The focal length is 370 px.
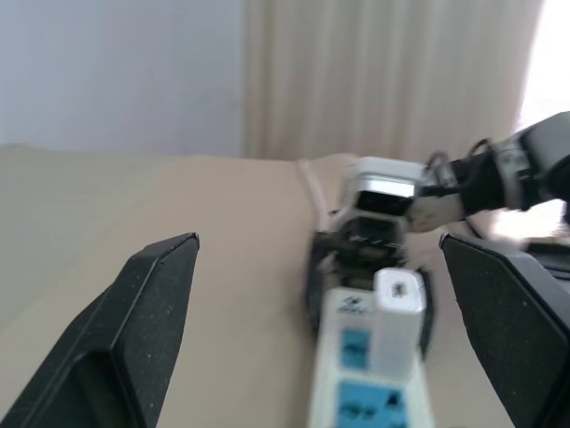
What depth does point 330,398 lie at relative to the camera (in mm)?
184

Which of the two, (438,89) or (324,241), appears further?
(438,89)

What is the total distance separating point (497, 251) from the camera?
80mm

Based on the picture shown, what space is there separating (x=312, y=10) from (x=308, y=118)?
34.7 cm

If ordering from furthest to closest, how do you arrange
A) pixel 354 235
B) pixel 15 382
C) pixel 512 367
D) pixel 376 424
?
pixel 354 235 → pixel 15 382 → pixel 376 424 → pixel 512 367

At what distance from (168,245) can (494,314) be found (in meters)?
0.074

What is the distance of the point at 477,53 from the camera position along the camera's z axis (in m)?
1.139

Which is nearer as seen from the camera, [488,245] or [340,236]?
[488,245]

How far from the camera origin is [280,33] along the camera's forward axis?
3.984ft

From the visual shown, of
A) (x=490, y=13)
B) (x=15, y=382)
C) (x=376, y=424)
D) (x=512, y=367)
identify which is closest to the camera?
(x=512, y=367)

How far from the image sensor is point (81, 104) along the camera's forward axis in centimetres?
87.5

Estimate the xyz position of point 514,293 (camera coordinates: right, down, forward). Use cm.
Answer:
(4.5, 1.6, 7.2)

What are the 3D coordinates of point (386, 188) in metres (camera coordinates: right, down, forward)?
(0.075, -0.019, 0.272)

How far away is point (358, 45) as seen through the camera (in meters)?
1.189

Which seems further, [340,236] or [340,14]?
[340,14]

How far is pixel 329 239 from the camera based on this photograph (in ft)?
1.019

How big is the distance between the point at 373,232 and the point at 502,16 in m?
1.130

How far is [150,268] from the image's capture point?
7.4 centimetres

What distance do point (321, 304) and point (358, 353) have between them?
6.5 centimetres

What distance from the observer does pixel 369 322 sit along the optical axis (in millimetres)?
229

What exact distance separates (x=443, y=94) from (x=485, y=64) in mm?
144

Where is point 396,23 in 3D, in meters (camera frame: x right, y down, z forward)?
(0.342, -0.589, 1.133)
